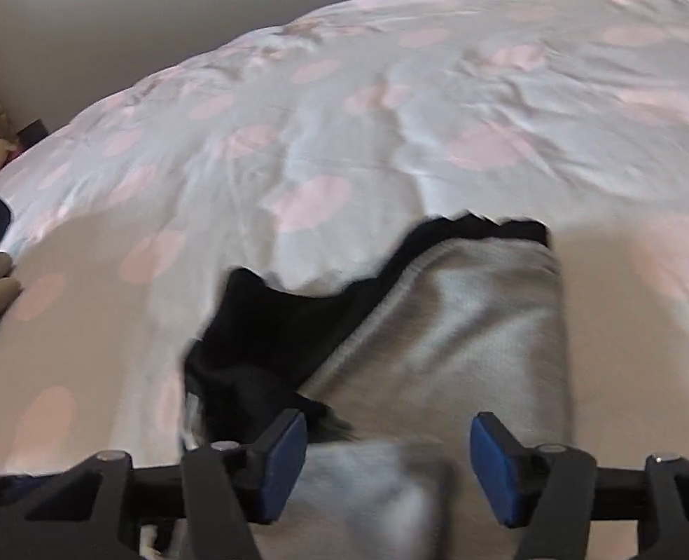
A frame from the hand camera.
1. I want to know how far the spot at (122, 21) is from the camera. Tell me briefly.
The spot at (122, 21) is at a depth of 161 cm.
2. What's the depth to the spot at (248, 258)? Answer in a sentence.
The picture puts the spot at (248, 258) at a depth of 40 cm.
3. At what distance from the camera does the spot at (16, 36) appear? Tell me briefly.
The scene depth at the spot at (16, 36) is 158 cm.
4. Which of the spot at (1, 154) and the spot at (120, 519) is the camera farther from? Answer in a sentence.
Between the spot at (1, 154) and the spot at (120, 519), the one lying at greater depth is the spot at (1, 154).
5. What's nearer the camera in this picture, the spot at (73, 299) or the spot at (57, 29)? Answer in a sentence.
Comparing the spot at (73, 299) with the spot at (57, 29), the nearer to the camera is the spot at (73, 299).
